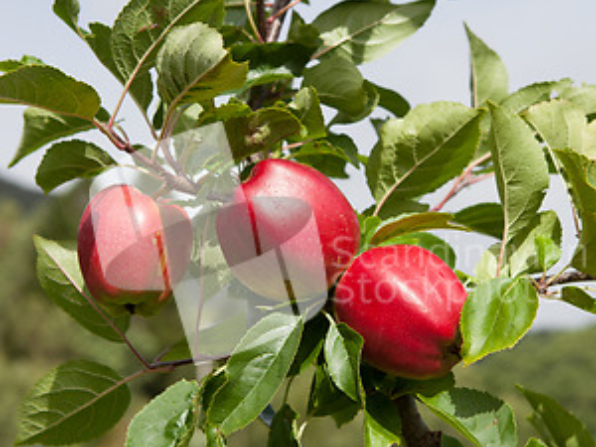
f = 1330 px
**Question:** The ripe red apple seen at 289,231 less wide than 3.8 in? (Y/N)
**Answer:** Y.

